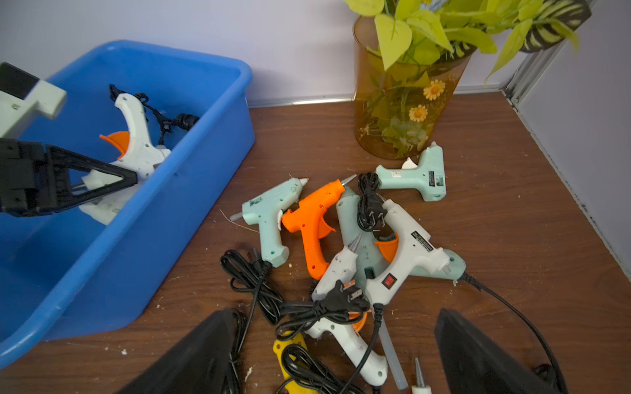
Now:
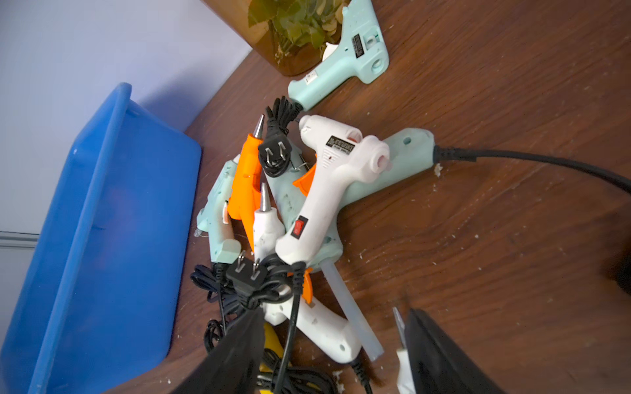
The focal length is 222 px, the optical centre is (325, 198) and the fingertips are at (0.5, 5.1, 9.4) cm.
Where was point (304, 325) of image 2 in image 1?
[352, 348]
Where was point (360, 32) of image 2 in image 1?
[434, 171]
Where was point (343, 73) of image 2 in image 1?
[416, 185]
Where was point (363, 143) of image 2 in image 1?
[439, 250]
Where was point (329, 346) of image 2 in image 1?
[367, 369]
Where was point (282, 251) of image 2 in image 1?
[374, 292]
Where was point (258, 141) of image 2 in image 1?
[343, 189]
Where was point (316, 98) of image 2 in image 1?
[392, 187]
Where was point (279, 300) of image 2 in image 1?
[343, 322]
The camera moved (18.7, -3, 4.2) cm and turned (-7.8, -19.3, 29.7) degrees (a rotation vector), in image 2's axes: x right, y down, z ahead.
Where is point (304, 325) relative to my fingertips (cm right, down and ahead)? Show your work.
In image 1: (352, 348)
Lens distortion: small
Without the rotation = (352, 348) rotated by (7.8, 19.3, -29.7) degrees = (499, 274)
Parallax in x = 499 - 304 = 195 px
Pixels from centre = 499 - 325 = 174 px
Depth = (focal length · move right - pixels from centre · move ahead) / parallax = (222 · 18.7 - 174 · 4.2) / 195 = (4151.4 - 730.8) / 195 = 3420.6 / 195 = 17.5 cm
Right of the camera ≈ -1.7 cm
Down from the camera ≈ 9.4 cm
Offset = (right, down, depth) - fingertips = (-1.7, 9.4, 17.5) - (0.5, 5.1, 9.4) = (-2.2, 4.3, 8.1) cm
Between the fingers? no
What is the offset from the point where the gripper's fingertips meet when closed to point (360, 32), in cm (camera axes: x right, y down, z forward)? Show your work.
In image 1: (434, 171)
Lens distortion: small
Without the rotation = (434, 171) rotated by (7.8, 19.3, -29.7) degrees = (506, 39)
Parallax in x = 506 - 360 = 146 px
Pixels from centre = 506 - 325 = 181 px
Depth = (focal length · move right - pixels from centre · move ahead) / parallax = (222 · 18.7 - 181 · 4.2) / 146 = (4151.4 - 760.2) / 146 = 3391.2 / 146 = 23.2 cm
Right of the camera ≈ 3.6 cm
Down from the camera ≈ -16.2 cm
Offset = (right, down, depth) - fingertips = (3.6, -16.2, 23.2) - (0.5, 5.1, 9.4) = (3.1, -21.3, 13.8) cm
Between the fingers? no
